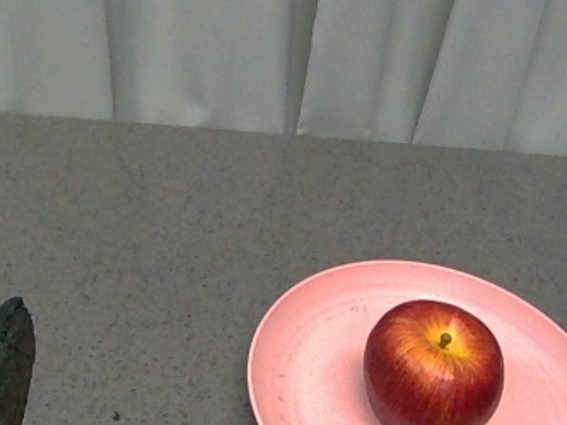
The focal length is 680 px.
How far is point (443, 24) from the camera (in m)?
0.668
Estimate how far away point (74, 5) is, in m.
0.671
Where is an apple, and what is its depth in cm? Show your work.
Location: (432, 360)
Edge pixels: (364, 375), (502, 375)
Apparent span = 502 − 364 = 138 px
True span ≈ 7.6 cm
Depth = focal length × true span ÷ apparent span = 680 × 7.6 ÷ 138 = 37.4 cm
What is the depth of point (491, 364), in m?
0.377
